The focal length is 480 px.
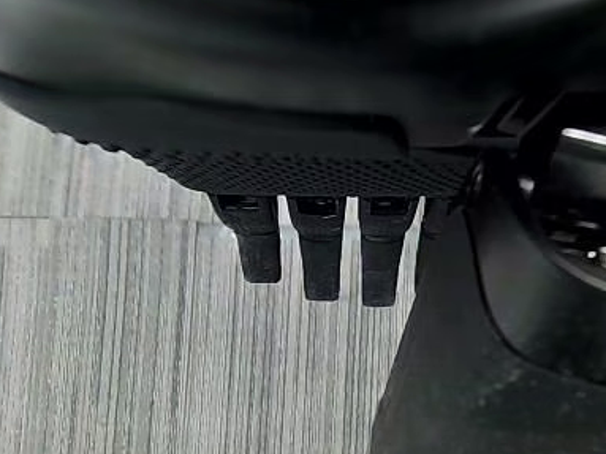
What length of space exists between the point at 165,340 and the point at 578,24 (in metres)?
0.569

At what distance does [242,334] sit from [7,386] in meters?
0.284

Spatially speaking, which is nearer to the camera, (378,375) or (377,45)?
(377,45)

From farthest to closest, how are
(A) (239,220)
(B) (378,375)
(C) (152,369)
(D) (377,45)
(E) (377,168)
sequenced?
1. (C) (152,369)
2. (B) (378,375)
3. (A) (239,220)
4. (E) (377,168)
5. (D) (377,45)

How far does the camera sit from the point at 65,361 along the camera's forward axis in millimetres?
581

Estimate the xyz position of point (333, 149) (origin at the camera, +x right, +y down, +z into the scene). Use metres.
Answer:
(0.004, -0.011, 0.070)

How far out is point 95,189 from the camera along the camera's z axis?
611mm

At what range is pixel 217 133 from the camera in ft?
0.215

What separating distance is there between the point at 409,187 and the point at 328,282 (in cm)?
9.1

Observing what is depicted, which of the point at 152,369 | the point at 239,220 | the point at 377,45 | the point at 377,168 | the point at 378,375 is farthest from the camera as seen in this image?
the point at 152,369

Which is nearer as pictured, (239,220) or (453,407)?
(453,407)

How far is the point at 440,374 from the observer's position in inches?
2.90

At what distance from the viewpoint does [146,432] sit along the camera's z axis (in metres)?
0.550

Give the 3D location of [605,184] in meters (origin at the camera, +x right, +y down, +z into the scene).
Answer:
(0.040, -0.006, 0.061)

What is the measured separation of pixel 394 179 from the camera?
0.082 metres

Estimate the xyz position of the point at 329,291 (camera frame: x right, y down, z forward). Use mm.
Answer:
(10, 24, 176)

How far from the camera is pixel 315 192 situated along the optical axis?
0.092 meters

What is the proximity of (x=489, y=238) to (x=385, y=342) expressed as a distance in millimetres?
473

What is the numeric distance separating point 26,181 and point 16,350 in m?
0.200

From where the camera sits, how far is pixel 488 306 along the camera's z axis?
64 millimetres

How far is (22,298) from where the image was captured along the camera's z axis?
603mm

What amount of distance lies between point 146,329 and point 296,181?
53.0cm

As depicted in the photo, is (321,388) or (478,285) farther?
(321,388)
